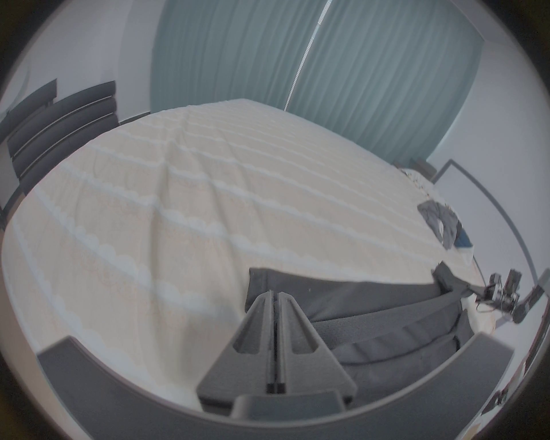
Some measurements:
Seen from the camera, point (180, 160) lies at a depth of 22 cm.
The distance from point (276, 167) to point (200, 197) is 17 cm.
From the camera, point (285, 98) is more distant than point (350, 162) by 59 cm.
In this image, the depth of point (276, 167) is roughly 29 cm.
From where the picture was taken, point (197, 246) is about 14 cm away.
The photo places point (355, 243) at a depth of 22 cm.
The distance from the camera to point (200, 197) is 18 cm.
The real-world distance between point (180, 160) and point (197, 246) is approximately 17 cm.
